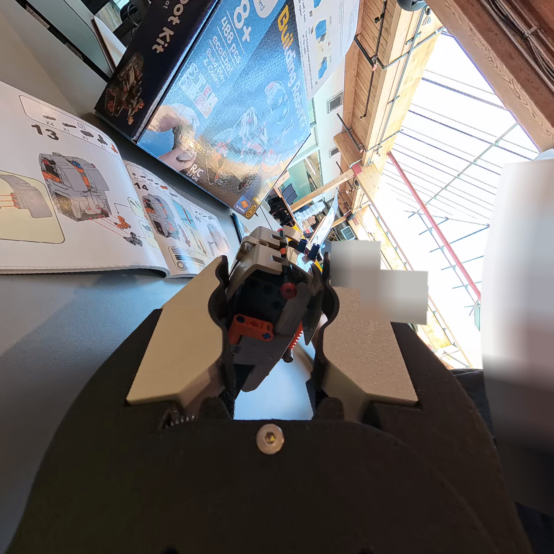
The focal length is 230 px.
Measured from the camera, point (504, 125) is 404.0 centimetres away.
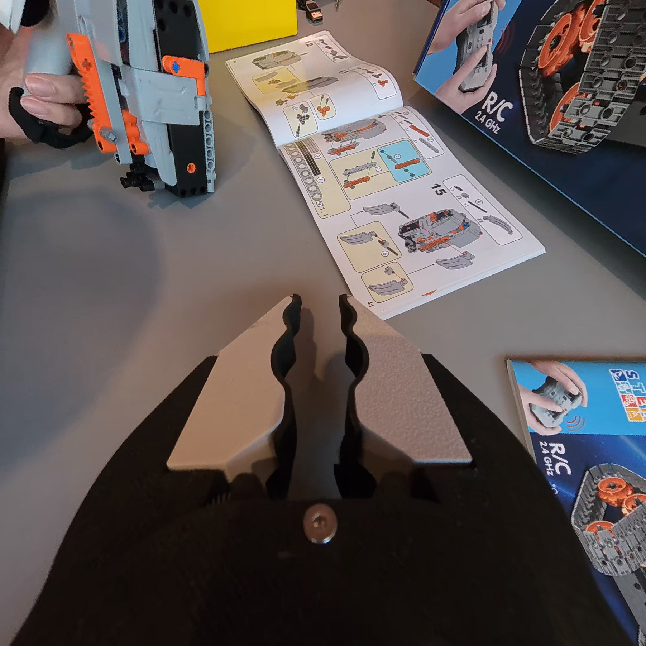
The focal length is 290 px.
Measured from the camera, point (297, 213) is 21.7 centimetres away.
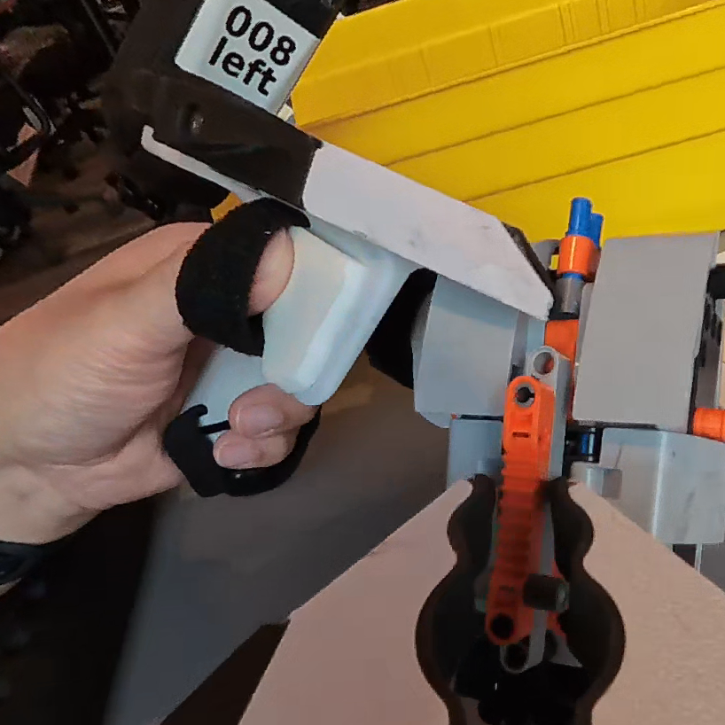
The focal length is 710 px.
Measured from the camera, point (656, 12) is 49.0 centimetres away.
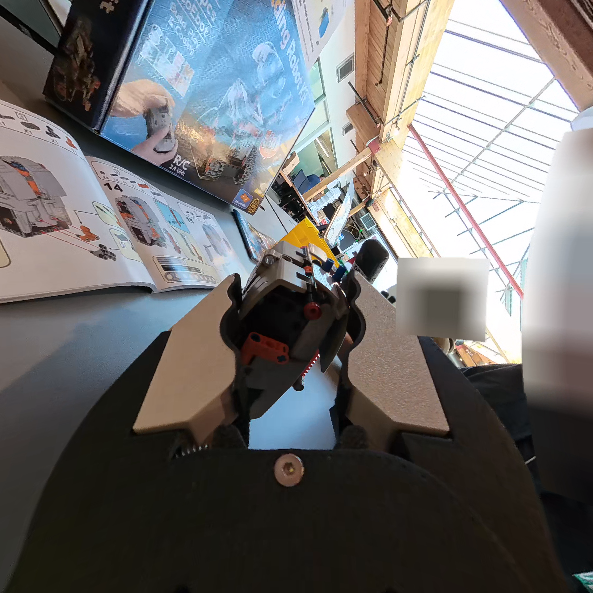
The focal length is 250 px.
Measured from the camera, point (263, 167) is 41.4 centimetres away.
